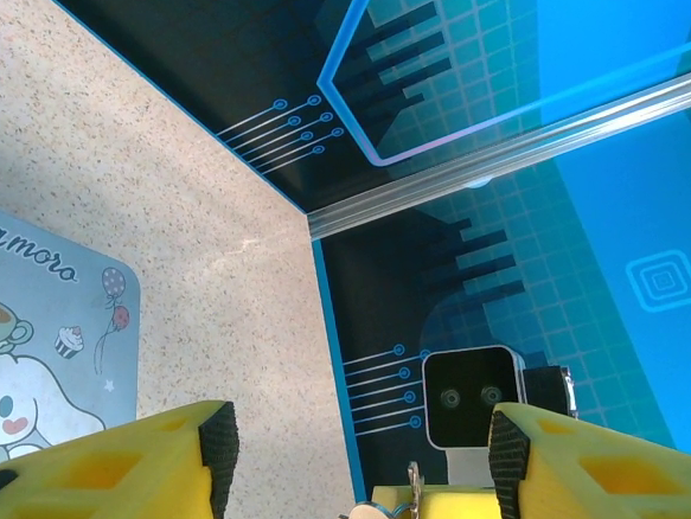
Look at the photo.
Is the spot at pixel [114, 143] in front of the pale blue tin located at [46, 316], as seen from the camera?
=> no
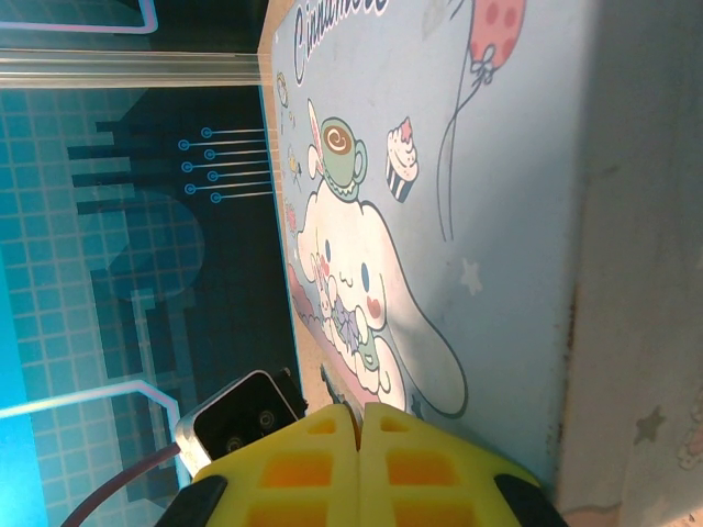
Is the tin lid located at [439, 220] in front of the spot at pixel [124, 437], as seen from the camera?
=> yes
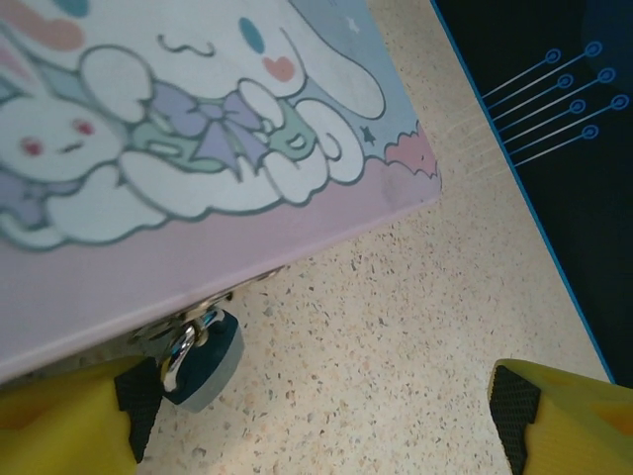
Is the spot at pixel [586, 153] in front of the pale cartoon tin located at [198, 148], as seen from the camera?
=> no
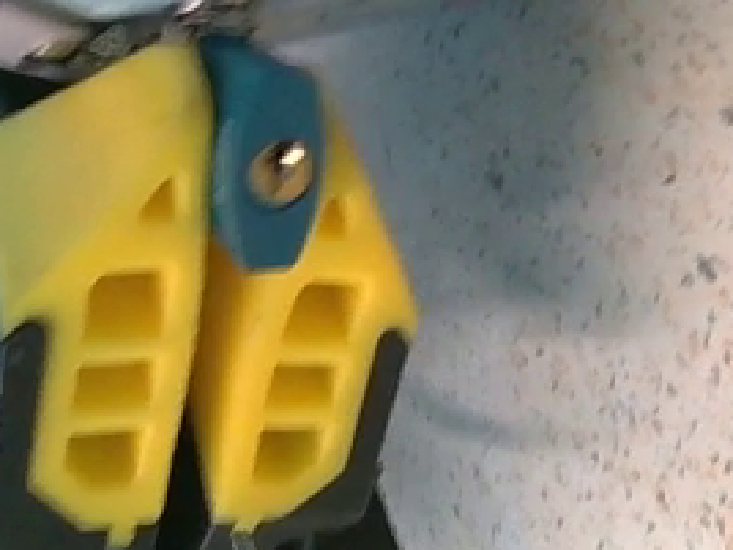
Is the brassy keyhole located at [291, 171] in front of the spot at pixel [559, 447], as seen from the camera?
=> yes
